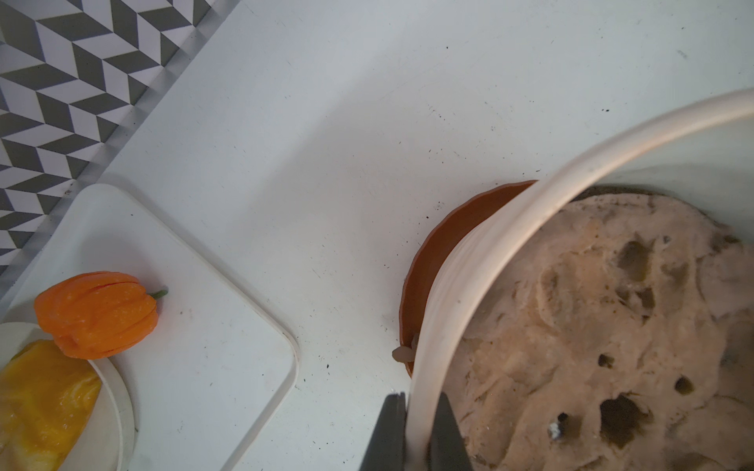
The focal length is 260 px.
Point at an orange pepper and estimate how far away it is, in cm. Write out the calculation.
Location: (96, 314)
Edge pixels: (83, 274), (112, 354)
Span in pixels = √((112 - 83)² + (354 - 274)²) = 85 px
Actual span ≈ 6.2 cm
Distance = focal length × actual span / span in pixels = 260 × 6.2 / 85 = 19.0 cm
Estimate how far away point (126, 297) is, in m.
0.21
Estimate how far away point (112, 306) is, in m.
0.20
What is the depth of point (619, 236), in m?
0.11
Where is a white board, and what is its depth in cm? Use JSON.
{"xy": [203, 326], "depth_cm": 24.5}
